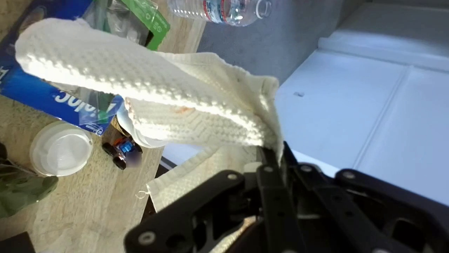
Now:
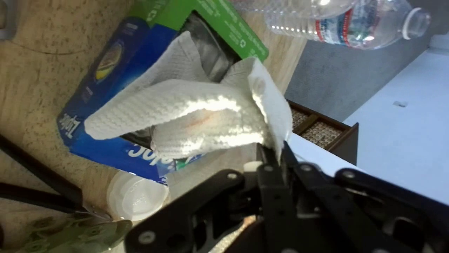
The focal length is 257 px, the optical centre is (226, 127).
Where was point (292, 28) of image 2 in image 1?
[189, 12]
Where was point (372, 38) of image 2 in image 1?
[241, 17]
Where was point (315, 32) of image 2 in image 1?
[205, 14]
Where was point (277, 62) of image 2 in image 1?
[181, 40]
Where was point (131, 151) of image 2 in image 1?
[57, 97]
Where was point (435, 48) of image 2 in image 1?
[322, 48]
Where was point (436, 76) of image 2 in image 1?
[323, 70]
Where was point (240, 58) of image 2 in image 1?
[146, 28]
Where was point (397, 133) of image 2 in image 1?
[298, 118]
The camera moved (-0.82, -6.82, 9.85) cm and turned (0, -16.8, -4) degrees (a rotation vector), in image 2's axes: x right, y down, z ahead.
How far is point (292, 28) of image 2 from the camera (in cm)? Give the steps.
Same point in image 1: (189, 12)
Lens distortion: small
With the camera's turn undone = (189, 12) rotated by (0, 16.8, 4) degrees = (273, 12)
Shift in x = 273 − 292 = -19 px
Pixels from centre = 273 − 226 = 47 px
Depth = (focal length × move right − pixels from centre × move ahead) ÷ shift = (257 × (-0.82) − 47 × 9.85) ÷ (-19) = (-210.74 − 462.95) ÷ (-19) = -673.69 ÷ (-19) = 35.5 cm
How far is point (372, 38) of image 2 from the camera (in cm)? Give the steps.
Same point in image 1: (241, 17)
Lens distortion: small
With the camera's turn undone = (241, 17) rotated by (0, 16.8, 4) degrees = (329, 14)
Shift in x = 329 − 372 = -43 px
Pixels from centre = 329 − 226 = 103 px
Depth = (focal length × move right − pixels from centre × move ahead) ÷ shift = (257 × (-0.82) − 103 × 9.85) ÷ (-43) = (-210.74 − 1014.55) ÷ (-43) = -1225.29 ÷ (-43) = 28.5 cm
